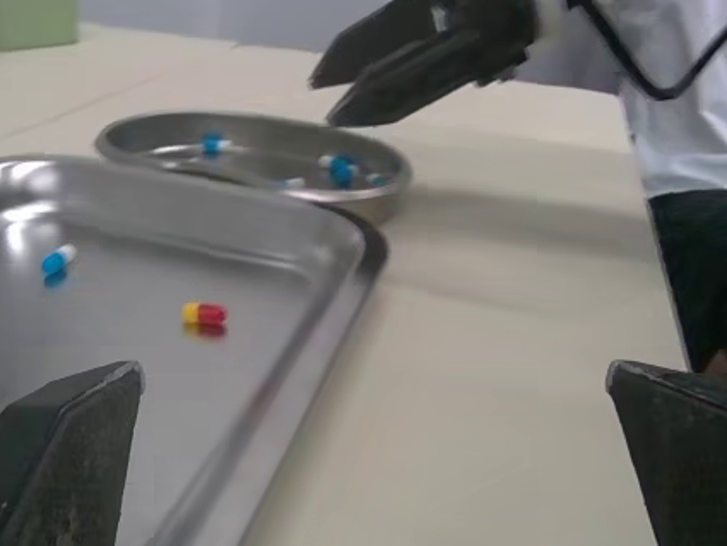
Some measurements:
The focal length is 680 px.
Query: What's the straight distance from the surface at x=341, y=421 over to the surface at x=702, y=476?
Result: 14.8 cm
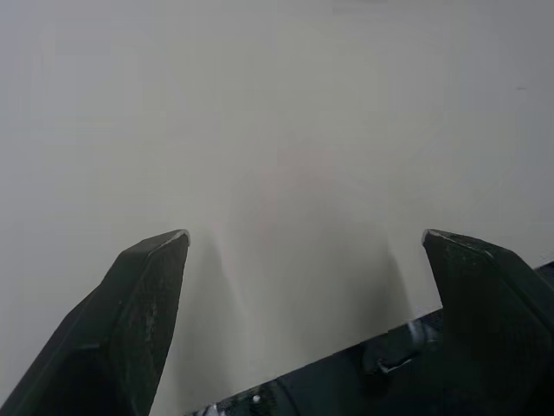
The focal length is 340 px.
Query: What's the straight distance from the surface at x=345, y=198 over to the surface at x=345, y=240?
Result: 1.6 cm
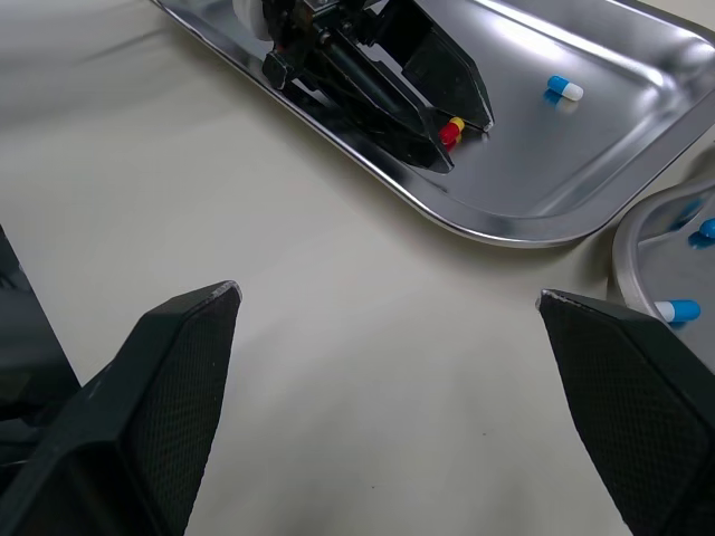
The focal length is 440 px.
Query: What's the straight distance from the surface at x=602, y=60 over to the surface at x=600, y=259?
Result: 15.2 cm
